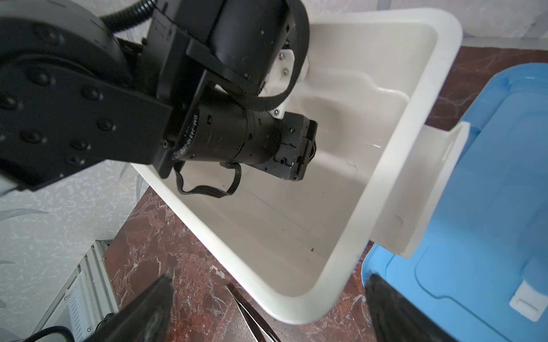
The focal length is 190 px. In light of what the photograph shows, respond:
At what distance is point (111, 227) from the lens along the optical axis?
22.13 inches

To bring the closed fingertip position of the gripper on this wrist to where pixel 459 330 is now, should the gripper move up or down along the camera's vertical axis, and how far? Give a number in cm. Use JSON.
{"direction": "down", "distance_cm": 9.7}

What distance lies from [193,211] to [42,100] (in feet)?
0.352

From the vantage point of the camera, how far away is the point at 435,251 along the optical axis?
8.69 inches

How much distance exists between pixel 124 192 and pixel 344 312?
1.974ft

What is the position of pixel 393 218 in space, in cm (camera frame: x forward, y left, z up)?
(12.9, -8.5, -2.9)

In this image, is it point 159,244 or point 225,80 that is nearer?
point 225,80

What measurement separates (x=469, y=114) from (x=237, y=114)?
0.989 ft

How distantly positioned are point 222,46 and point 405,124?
12.2 centimetres

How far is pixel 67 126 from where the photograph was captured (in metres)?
0.078

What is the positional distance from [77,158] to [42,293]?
72.1 cm

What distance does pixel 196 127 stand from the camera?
124mm

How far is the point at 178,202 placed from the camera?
0.167 m

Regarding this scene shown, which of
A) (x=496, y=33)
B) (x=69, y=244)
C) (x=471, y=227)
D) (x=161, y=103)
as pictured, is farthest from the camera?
(x=69, y=244)

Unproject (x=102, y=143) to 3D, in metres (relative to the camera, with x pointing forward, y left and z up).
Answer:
(0.089, 0.076, 0.013)

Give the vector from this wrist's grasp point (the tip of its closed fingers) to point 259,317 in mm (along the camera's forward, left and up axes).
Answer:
(191, 10, -150)

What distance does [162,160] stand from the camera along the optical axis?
0.446ft

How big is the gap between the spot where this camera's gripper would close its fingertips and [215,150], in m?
0.092

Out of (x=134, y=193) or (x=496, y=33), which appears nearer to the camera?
(x=496, y=33)

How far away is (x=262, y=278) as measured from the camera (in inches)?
4.84

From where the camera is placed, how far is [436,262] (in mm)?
217

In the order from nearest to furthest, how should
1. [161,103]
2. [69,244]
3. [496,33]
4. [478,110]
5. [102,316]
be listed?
[161,103] < [478,110] < [496,33] < [102,316] < [69,244]

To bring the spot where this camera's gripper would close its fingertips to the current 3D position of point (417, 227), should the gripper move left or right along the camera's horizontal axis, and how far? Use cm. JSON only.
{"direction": "right", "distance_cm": 9.4}

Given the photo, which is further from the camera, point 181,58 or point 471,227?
point 471,227

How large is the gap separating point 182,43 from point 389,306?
14.4cm

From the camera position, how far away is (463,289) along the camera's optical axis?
20.1 cm

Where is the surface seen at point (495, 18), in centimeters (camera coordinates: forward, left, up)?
(28.1, -33.3, 21.0)
